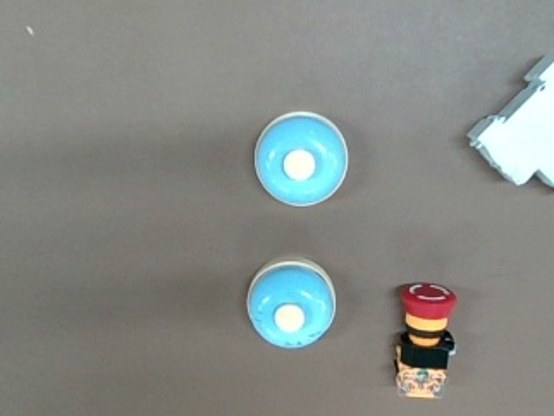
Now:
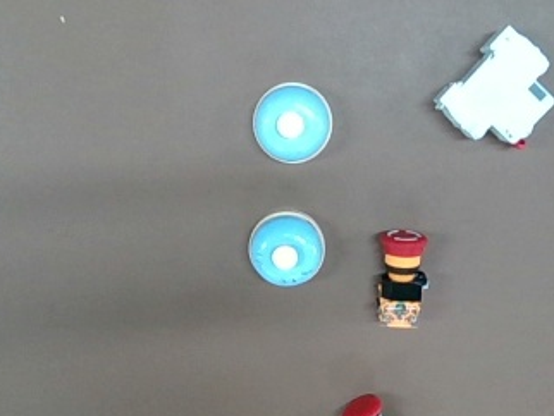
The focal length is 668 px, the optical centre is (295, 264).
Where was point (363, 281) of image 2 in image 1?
[379, 339]
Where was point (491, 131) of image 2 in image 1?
[536, 176]
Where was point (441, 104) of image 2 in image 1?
[478, 142]
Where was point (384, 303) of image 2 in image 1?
[403, 369]
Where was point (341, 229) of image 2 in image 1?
[355, 280]
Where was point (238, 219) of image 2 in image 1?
[235, 267]
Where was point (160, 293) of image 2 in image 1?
[144, 349]
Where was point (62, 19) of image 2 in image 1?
[30, 30]
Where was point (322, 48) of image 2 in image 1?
[338, 72]
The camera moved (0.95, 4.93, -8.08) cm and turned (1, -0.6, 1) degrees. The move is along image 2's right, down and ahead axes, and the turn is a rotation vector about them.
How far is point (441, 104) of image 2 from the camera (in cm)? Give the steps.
Match in image 1: (478, 142)
Lens distortion: small
Without the rotation = (478, 142) rotated by (-1, 0.6, -1) degrees = (483, 150)
Parallax in y = 150 - 104 = 46 px
Pixels from centre = 150 - 264 = -114 px
Depth = (focal length * move down - pixels from centre * move ahead) / parallax = (668 * 4.93 - (-114) * (-8.08)) / 46 = (3293.24 - 921.12) / 46 = 2372.12 / 46 = 51.6 cm
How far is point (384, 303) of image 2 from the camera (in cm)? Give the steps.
Match in image 1: (403, 369)
Lens distortion: small
Without the rotation = (403, 369) rotated by (-1, 0.6, -1) degrees = (412, 379)
Parallax in y = 379 - 303 = 76 px
Pixels from centre = 379 - 264 = 115 px
Depth = (focal length * move down - pixels from centre * move ahead) / parallax = (668 * 4.93 - 115 * (-8.08)) / 76 = (3293.24 - (-929.2)) / 76 = 4222.44 / 76 = 55.6 cm
